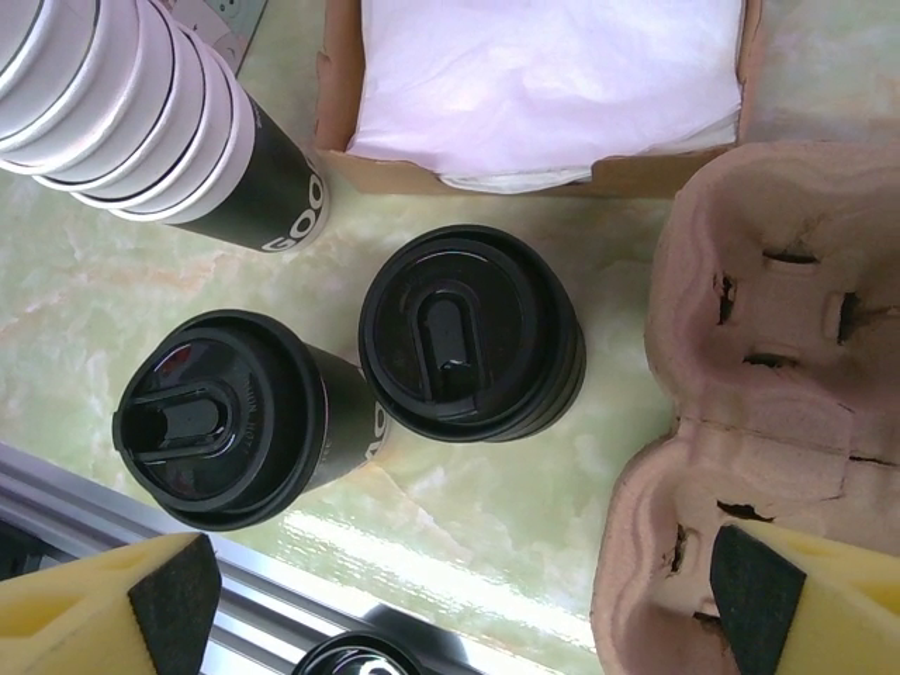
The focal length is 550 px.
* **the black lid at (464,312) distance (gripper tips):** 12.6 cm
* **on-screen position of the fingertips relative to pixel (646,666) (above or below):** above
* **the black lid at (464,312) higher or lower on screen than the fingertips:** higher
